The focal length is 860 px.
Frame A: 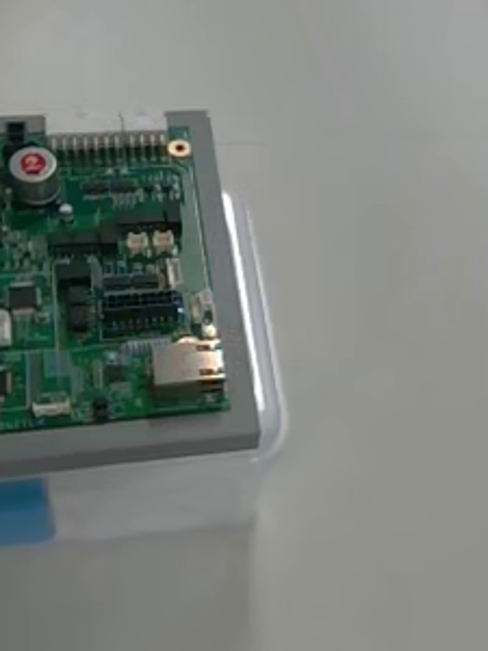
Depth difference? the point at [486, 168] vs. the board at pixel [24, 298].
9.8 inches
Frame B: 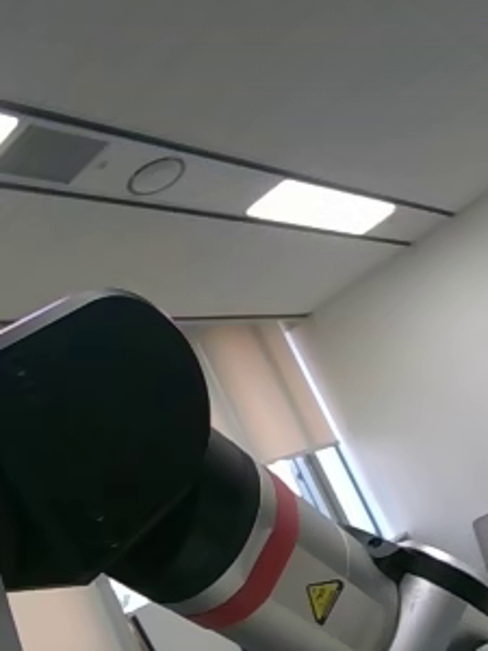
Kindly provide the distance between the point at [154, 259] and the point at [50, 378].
148.6 inches
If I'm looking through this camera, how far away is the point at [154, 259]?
160.0 inches
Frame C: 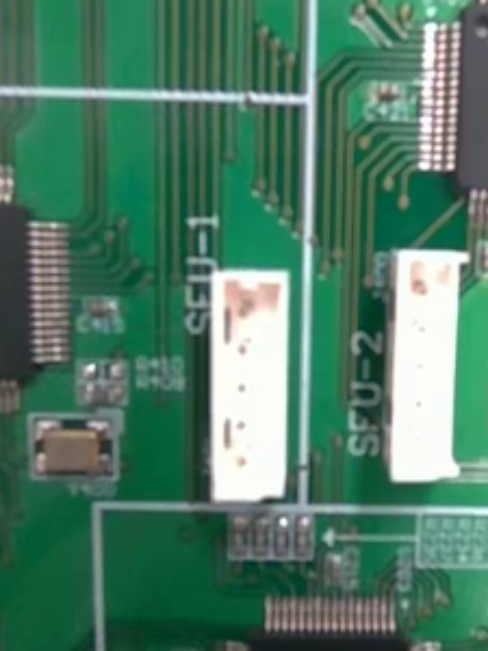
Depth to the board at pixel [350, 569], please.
2.0 inches
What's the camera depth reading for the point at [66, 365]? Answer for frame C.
2.0 inches
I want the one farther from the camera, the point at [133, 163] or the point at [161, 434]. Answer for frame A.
the point at [133, 163]
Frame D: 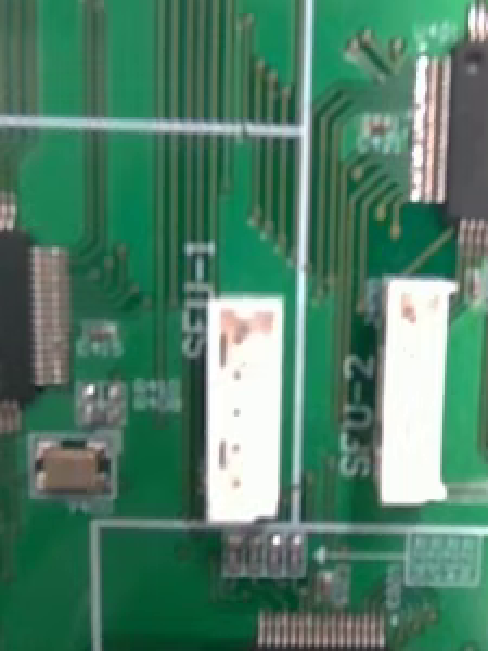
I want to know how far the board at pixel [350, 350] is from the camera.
2.0 inches
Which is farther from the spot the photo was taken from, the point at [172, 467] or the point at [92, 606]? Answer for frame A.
the point at [92, 606]
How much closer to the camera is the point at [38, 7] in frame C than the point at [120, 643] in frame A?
13.9 inches
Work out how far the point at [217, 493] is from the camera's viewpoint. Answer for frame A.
15.7 inches
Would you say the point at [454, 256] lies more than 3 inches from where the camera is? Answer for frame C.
no
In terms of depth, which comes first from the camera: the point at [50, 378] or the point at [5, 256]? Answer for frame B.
the point at [50, 378]
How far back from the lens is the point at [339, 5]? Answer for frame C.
1.8 inches
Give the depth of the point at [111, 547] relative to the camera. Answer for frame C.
2.0 inches
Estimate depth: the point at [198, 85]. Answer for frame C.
1.9 inches
